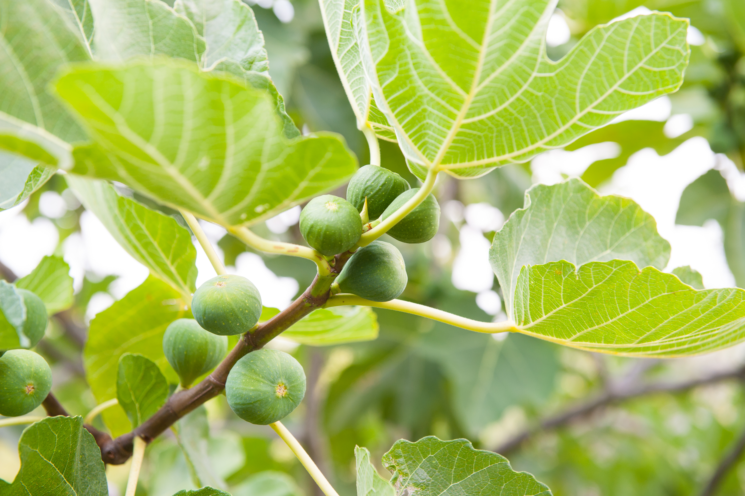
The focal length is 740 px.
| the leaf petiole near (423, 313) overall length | 9.2 cm |
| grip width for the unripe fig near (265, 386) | 3.8 cm |
